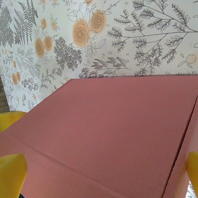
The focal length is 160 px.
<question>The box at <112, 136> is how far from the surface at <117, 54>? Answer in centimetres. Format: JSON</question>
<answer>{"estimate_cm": 13.5}</answer>
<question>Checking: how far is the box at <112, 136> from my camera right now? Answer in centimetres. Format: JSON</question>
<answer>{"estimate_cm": 12.0}</answer>
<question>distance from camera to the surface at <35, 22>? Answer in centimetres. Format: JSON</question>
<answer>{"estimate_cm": 35.0}</answer>
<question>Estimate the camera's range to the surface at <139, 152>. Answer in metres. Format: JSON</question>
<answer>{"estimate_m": 0.099}</answer>
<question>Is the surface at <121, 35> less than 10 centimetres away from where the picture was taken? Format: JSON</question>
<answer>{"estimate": false}</answer>
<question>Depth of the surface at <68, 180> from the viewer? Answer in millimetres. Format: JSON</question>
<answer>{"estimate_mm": 99}</answer>
